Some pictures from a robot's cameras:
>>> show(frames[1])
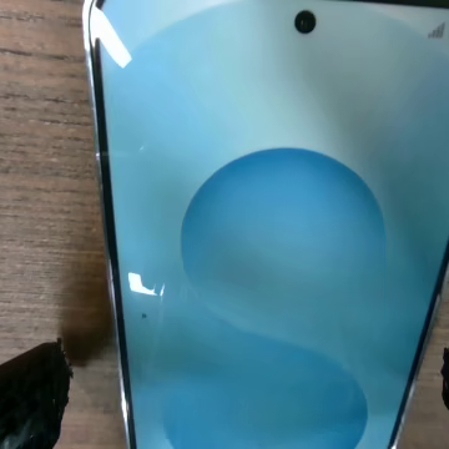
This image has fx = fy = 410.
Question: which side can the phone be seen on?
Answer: right

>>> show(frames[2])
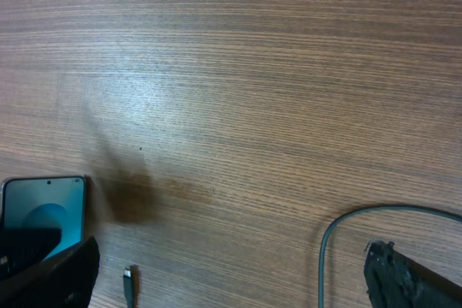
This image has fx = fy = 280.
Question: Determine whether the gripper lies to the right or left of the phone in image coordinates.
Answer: right

